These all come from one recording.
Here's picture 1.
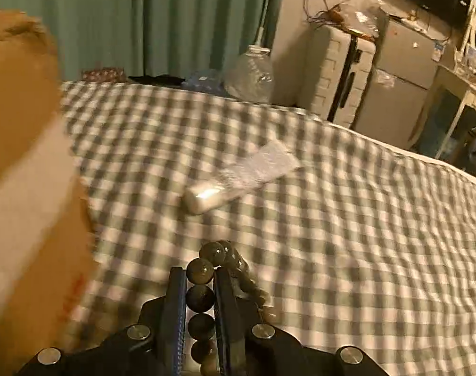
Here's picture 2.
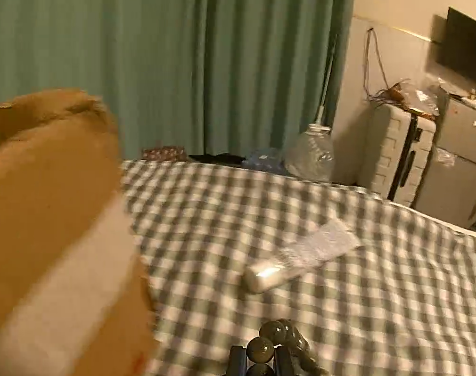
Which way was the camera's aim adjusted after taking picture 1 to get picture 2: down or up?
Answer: up
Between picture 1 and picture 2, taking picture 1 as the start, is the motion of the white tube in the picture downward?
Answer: yes
